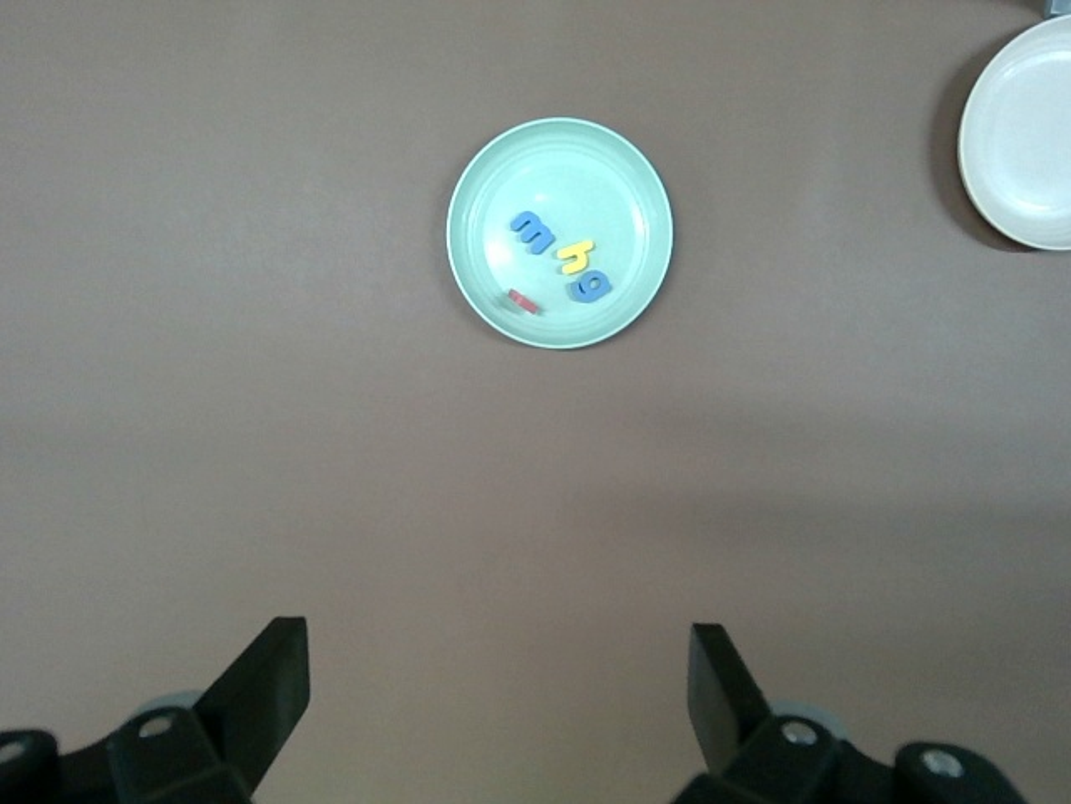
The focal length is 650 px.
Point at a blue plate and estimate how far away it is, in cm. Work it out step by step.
Position in the image: (566, 180)
Edges: (559, 119), (559, 347)
Span in the image = 347 − 119 = 228 px
True span ≈ 19.8 cm
Distance = focal length × true span ÷ span in the image = 650 × 19.8 ÷ 228 = 56.4 cm
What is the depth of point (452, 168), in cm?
58.8
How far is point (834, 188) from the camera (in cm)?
59.5
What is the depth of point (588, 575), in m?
0.641
